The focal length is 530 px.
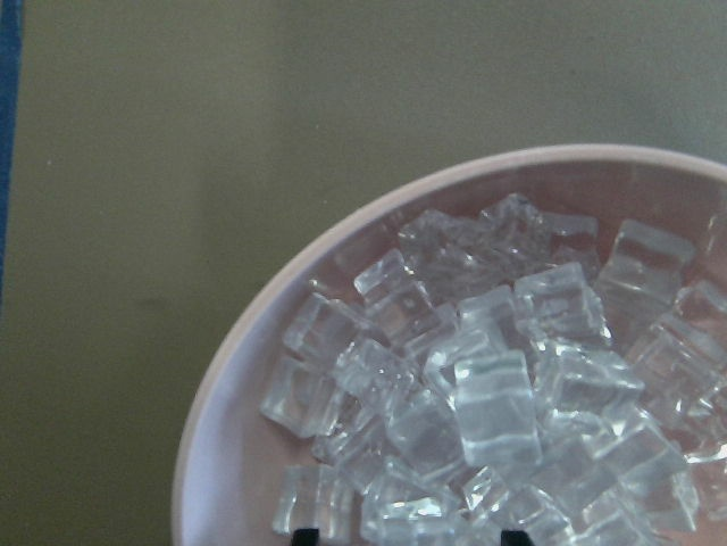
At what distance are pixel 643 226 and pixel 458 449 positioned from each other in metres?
0.092

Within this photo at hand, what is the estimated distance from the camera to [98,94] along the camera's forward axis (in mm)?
212

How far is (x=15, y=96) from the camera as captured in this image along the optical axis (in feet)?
0.698

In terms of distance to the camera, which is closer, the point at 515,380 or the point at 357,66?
the point at 515,380

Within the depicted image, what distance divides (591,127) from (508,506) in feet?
0.480

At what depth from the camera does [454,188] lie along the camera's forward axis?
0.124 meters

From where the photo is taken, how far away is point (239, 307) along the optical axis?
0.744ft

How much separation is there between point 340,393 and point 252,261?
0.247ft

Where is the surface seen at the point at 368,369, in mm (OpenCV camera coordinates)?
(1, 32, 173)

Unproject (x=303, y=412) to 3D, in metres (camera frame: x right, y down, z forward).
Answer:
(-0.021, 0.048, 0.180)

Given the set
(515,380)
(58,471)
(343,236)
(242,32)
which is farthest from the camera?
(58,471)

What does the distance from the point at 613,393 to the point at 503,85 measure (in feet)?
0.400

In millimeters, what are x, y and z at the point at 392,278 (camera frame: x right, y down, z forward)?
(9, 2, 174)

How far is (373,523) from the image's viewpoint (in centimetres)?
17.2

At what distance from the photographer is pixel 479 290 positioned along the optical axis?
0.175 m

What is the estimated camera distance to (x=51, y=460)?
242mm

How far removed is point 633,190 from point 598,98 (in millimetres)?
82

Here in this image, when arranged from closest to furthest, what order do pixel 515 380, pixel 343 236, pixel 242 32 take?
pixel 343 236 < pixel 515 380 < pixel 242 32

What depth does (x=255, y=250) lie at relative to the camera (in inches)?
8.75

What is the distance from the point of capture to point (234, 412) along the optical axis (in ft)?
0.512

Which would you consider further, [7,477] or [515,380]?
[7,477]

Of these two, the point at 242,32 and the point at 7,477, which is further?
the point at 7,477

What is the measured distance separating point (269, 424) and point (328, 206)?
9.0cm
